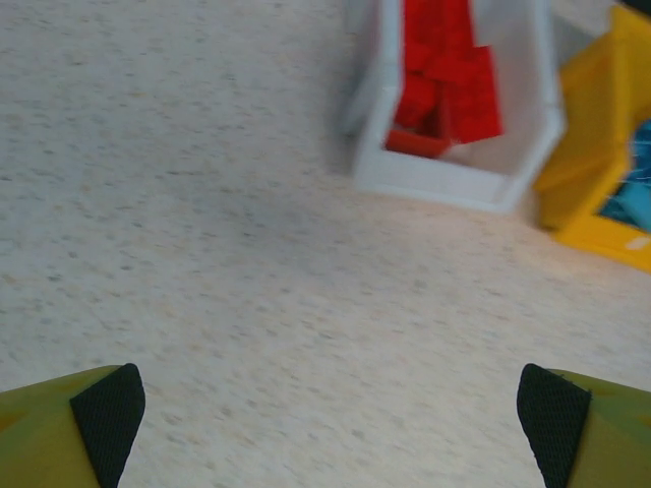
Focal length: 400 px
1. Quick one: depth of the point at (x=513, y=21)? Answer in centimeters.
28.2 cm
2. I'm trying to tell which is farther from the camera, the point at (x=606, y=296) or the point at (x=17, y=18).
the point at (x=606, y=296)
3. In terms of distance to the camera, which is greater: the point at (x=122, y=305) or the point at (x=526, y=41)?
the point at (x=526, y=41)
4. Compute the depth of the point at (x=127, y=146) in camera coordinates. Answer in centimeters.
24.0 cm
5. Distance from camera to the point at (x=542, y=60): does it exceed 20 cm?
yes
6. Distance between the point at (x=526, y=41) and the point at (x=127, y=146) please
Answer in centimeters.
27.0 cm
7. Estimate, in the real 3D scene, the distance from the point at (x=17, y=18) to the point at (x=122, y=305). Answer in centimeters.
18.9 cm
